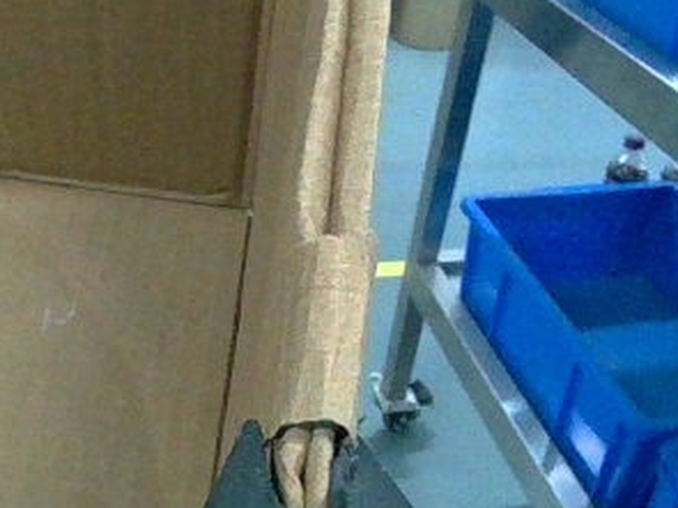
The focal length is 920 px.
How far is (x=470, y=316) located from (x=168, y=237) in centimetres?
113.5

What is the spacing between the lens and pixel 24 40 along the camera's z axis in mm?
270

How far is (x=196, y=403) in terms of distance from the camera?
28.6 cm

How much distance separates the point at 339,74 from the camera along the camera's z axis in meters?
0.137

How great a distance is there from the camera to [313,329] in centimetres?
10.3

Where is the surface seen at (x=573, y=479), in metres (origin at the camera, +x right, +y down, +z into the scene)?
(0.277, 0.271, 1.162)

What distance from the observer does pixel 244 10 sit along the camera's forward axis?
0.256 metres

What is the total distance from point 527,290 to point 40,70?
40.68 inches

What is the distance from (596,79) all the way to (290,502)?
991mm

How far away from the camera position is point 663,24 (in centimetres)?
98.2

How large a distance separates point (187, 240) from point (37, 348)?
0.064 meters

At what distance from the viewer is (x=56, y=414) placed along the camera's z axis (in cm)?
27.8

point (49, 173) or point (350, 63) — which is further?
point (49, 173)

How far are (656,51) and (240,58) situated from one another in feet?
2.678

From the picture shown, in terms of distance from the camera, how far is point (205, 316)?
0.304 meters

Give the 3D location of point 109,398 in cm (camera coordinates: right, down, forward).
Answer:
(-7.2, 4.6, 28.3)

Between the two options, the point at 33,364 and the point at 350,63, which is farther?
the point at 33,364

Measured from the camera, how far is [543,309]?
1217mm

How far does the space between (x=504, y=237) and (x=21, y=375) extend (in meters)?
1.160

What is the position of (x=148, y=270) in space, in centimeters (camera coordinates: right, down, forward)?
(-6.6, 0.6, 31.1)
